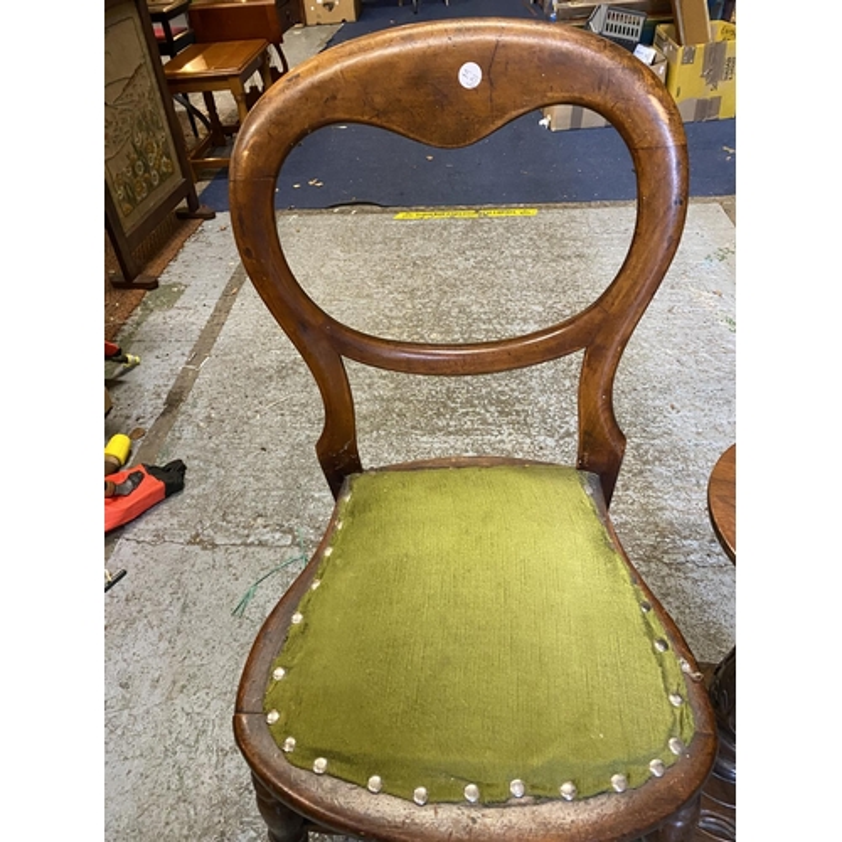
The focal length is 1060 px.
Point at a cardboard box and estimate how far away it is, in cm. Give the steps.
Position in the image: (591, 117)
Endpoints: (549, 128), (666, 64)
Size in the image = sqrt((666 - 549)^2 + (128 - 64)^2) = 133 px
Real size: about 34.0 cm
Depth = focal length * real size / size in the image = 1060 * 34.0 / 133 = 271.0 cm
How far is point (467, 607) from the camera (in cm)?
123.7
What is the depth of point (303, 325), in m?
1.30
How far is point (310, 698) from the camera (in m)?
1.21
